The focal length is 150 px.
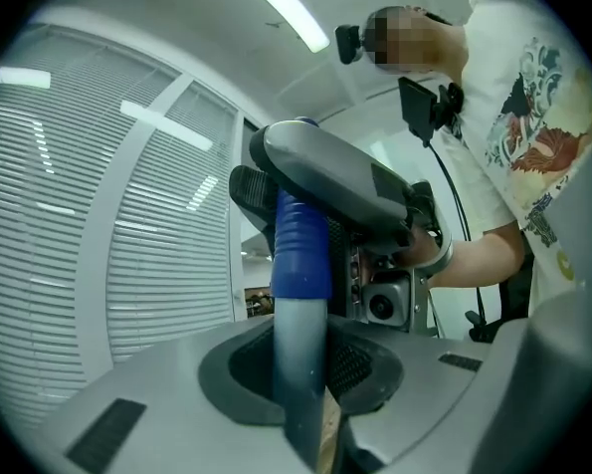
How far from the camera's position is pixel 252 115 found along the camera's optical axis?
3.533 ft

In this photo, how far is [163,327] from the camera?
313 mm

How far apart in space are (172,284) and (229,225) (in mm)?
337

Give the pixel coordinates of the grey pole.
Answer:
(298, 382)

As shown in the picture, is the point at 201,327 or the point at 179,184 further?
the point at 179,184

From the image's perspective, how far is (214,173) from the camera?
642 mm

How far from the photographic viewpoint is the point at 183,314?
0.376 meters

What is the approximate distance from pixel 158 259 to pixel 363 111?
2.947m

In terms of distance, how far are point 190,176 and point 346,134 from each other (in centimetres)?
218.6

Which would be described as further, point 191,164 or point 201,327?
point 191,164

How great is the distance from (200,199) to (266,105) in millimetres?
1579

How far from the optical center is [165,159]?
448 millimetres

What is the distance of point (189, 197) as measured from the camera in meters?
0.511

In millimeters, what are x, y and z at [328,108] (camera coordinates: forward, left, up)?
(2187, -596, 2310)

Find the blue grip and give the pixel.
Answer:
(300, 247)

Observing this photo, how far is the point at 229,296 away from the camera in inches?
20.97

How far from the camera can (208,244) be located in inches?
20.89

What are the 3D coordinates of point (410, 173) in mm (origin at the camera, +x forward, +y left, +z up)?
(1107, -1024, 567)

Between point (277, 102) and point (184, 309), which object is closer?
point (184, 309)
